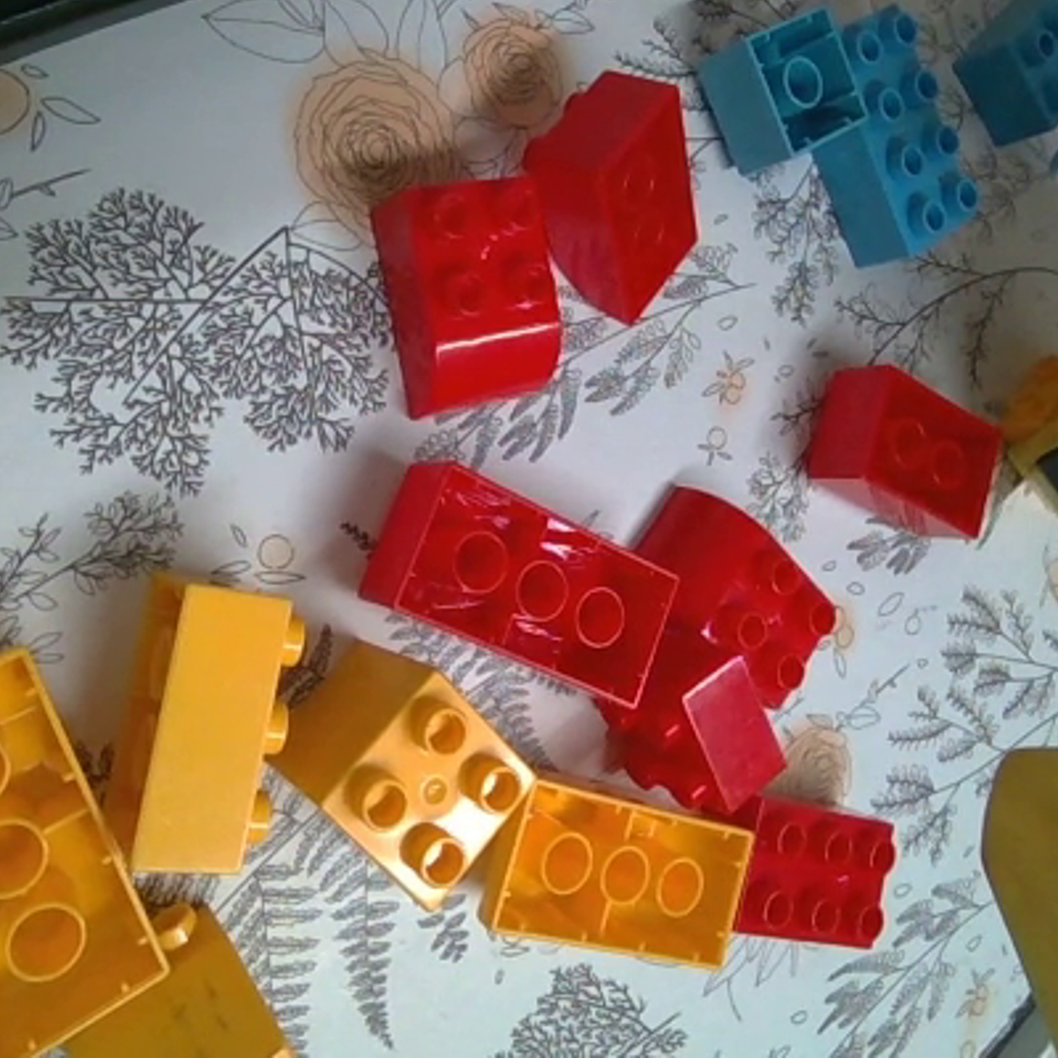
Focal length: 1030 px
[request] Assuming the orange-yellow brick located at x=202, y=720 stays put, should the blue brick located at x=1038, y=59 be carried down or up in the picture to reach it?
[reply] down
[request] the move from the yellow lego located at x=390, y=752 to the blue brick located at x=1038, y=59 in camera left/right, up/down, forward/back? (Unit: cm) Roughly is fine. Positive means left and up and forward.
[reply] [-18, +17, +12]
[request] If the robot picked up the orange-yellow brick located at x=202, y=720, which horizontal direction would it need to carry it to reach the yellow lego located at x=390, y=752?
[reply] right
